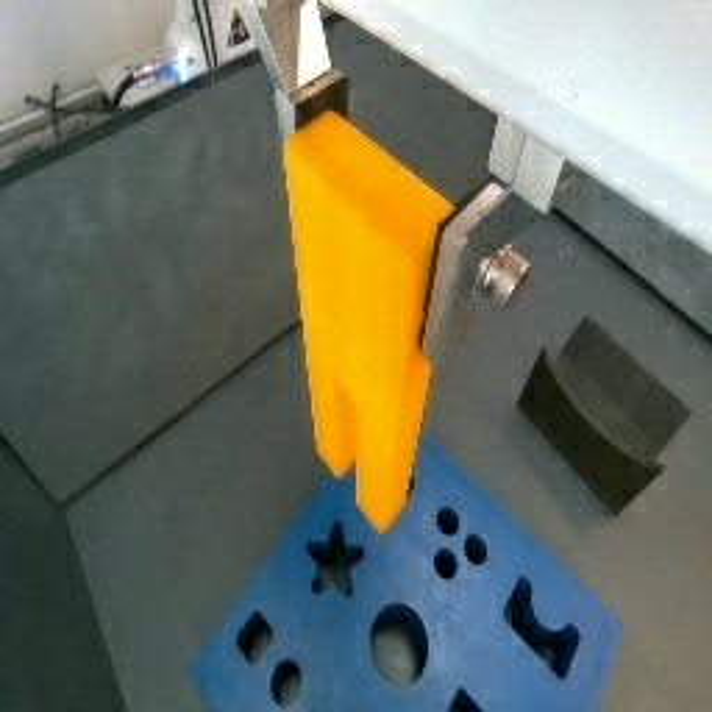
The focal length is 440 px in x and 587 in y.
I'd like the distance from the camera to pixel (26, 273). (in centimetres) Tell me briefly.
Measured from the camera, pixel (26, 273) is 38.1 cm away.
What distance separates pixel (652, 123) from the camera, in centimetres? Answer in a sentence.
Relative to the camera, pixel (652, 123) sits at a depth of 6.2 cm.
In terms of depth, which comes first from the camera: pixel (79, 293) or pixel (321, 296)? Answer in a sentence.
In this photo, of pixel (79, 293) and pixel (321, 296), the one closer to the camera is pixel (321, 296).
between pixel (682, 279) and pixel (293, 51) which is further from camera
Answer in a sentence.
Comparing pixel (682, 279) with pixel (293, 51), the object at greater depth is pixel (682, 279).
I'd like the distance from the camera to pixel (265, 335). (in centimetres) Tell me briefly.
The range from the camera to pixel (265, 335) is 48.6 cm.
